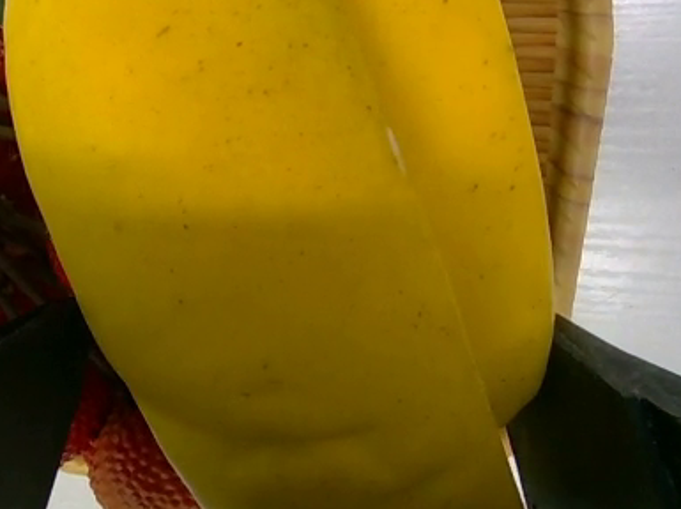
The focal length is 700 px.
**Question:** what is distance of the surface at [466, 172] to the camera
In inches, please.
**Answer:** The depth is 3.4 in.

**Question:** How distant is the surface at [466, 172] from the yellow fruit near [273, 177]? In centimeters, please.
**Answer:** It comes to 2.4 cm.

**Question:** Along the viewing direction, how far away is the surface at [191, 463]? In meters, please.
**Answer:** It's 0.103 m away.

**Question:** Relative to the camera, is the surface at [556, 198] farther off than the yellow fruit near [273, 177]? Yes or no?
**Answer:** yes

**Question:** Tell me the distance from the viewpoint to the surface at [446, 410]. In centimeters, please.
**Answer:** Around 9.4 cm.

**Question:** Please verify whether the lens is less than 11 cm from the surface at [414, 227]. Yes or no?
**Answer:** yes

